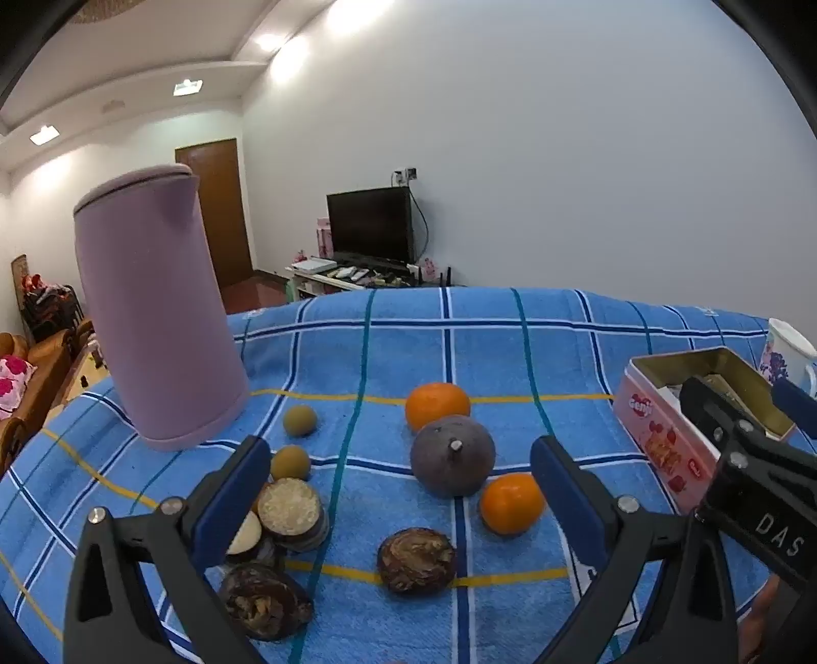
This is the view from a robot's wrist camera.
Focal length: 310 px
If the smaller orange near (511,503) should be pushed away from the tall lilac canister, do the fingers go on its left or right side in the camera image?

left

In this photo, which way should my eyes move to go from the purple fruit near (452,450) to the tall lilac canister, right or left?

left

